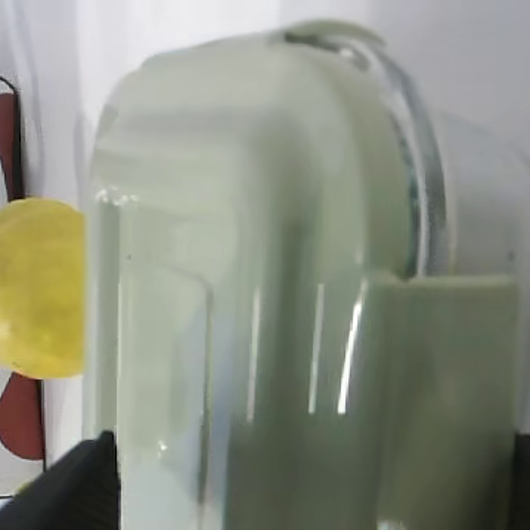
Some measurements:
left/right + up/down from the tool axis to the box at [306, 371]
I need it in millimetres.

Right 0 mm / up 26 mm.

